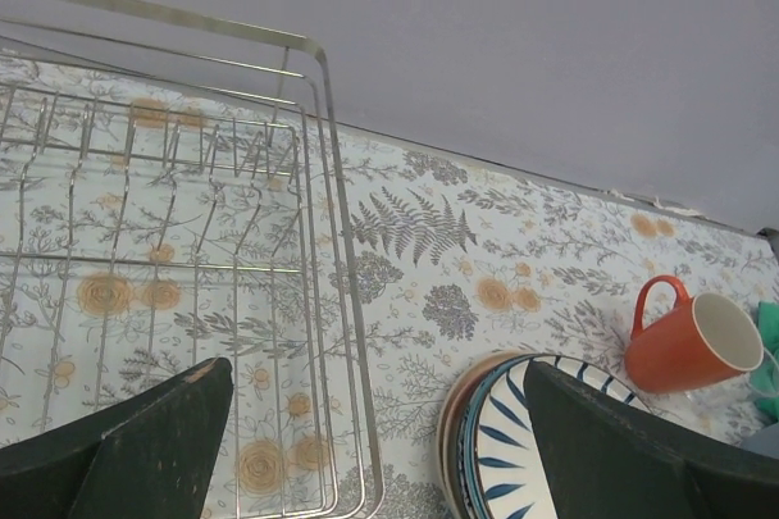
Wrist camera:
Left/right offset of the orange mug with respect to the end effector? Roughly is fine.
Answer: 0.28 m to the right
Forward distance along the tool axis, fingertips to the orange mug? Roughly is fine.
Answer: 0.19 m
